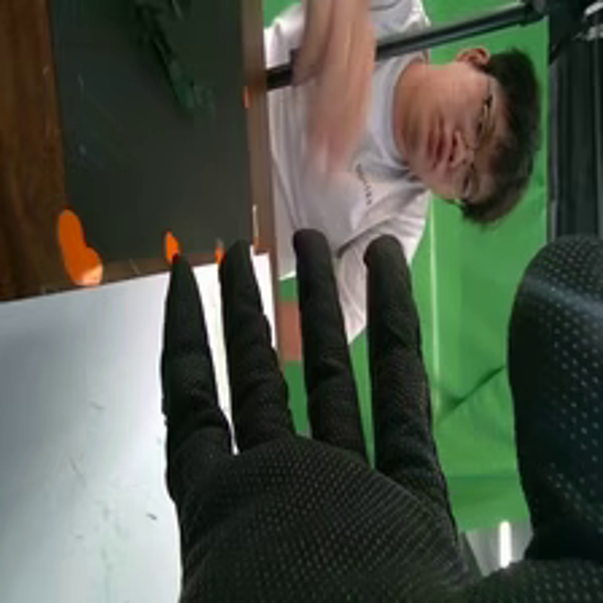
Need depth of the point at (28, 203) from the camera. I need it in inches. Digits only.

4.9

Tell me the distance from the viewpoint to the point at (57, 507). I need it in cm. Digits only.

13.2

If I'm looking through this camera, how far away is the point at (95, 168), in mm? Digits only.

158

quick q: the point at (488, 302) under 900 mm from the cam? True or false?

False

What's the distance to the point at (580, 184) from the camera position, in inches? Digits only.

89.9

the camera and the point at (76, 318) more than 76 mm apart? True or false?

True

